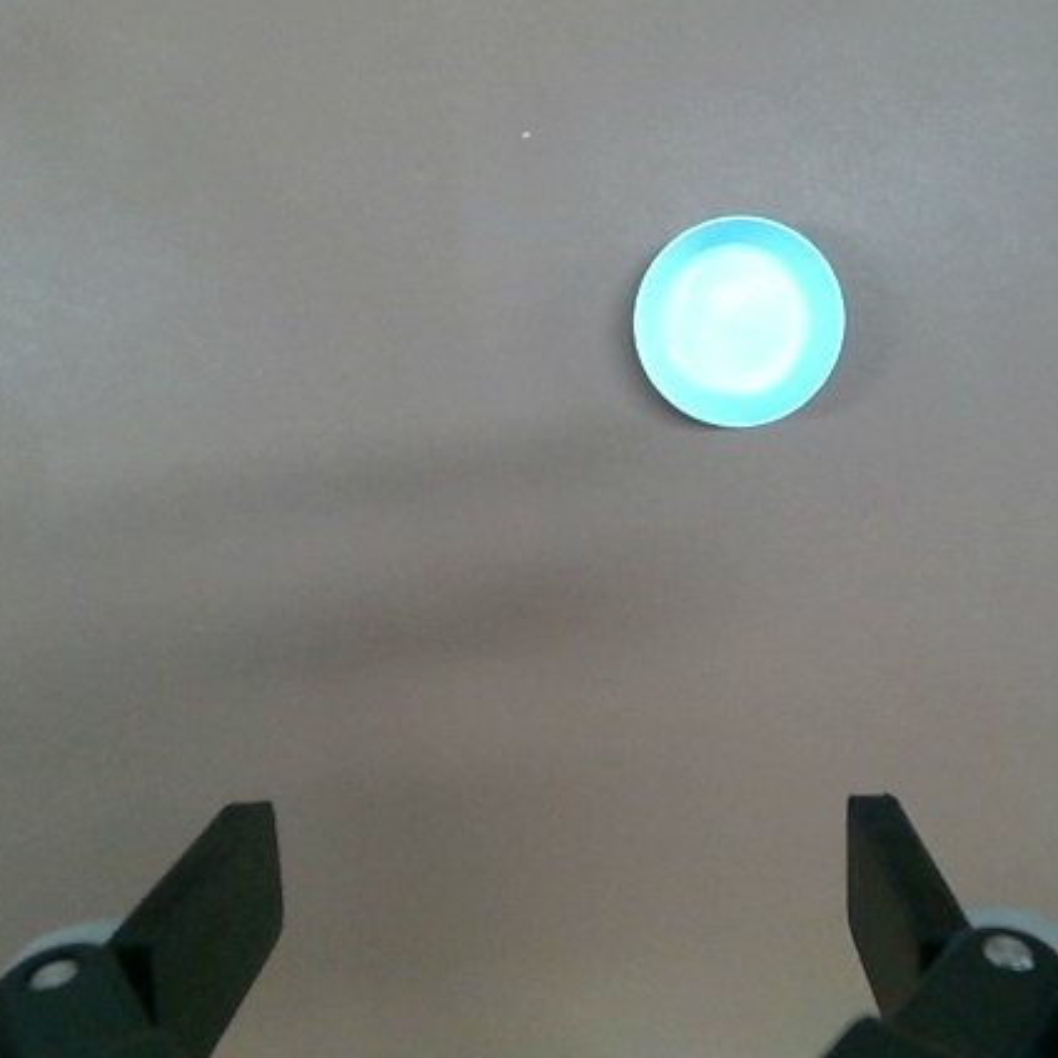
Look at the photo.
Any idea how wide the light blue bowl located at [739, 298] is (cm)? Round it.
12 cm

